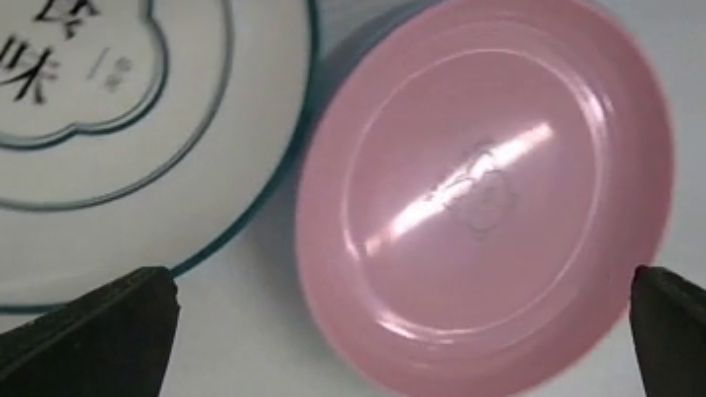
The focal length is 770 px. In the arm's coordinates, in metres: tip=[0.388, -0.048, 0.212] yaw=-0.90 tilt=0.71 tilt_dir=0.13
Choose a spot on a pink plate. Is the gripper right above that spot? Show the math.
Pink plate: at (484, 190)
Spot straight below the gripper: (225, 116)
Offset right in the image ~ 0.118 m
Offset up in the image ~ -0.045 m
Image right, in the arm's axes = (cos(yaw), sin(yaw)) = (cos(-0.90), sin(-0.90)) = (0.622, -0.783)
Image up, in the arm's axes = (-sin(yaw), cos(yaw)) = (0.783, 0.622)
Move = offset right * image right + offset up * image up = 0.118 * (0.622, -0.783) + (-0.045) * (0.783, 0.622) = (0.038, -0.120) m
Goal = tip + move = (0.388, -0.048) + (0.038, -0.120) = (0.426, -0.168) m
Distance to move = sqrt(0.038**2 + (-0.120)**2) = 0.126 m
Lined up (within 0.02 m)? 0.126 >= 0.02, so no
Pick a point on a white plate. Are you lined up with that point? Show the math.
White plate: at (28, 10)
Spot straight below the gripper: (225, 116)
Offset right in the image ~ -0.067 m
Offset up in the image ~ 0.046 m
Image right, in the arm's axes = (cos(yaw), sin(yaw)) = (cos(-0.90), sin(-0.90)) = (0.622, -0.783)
Image up, in the arm's axes = (-sin(yaw), cos(yaw)) = (0.783, 0.622)
Move = offset right * image right + offset up * image up = -0.067 * (0.622, -0.783) + 0.046 * (0.783, 0.622) = (-0.006, 0.081) m
Goal = tip + move = (0.388, -0.048) + (-0.006, 0.081) = (0.382, 0.033) m
Distance to move = sqrt((-0.006)**2 + 0.081**2) = 0.081 m
Lined up (within 0.02 m)? 0.081 >= 0.02, so no
